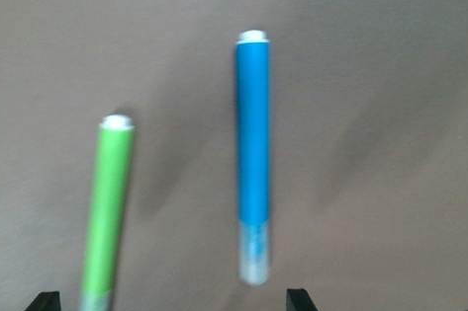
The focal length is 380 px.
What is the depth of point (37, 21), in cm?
18.8
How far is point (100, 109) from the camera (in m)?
0.20
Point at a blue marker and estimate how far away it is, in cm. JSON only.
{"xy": [252, 46], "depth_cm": 18.1}
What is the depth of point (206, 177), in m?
0.20
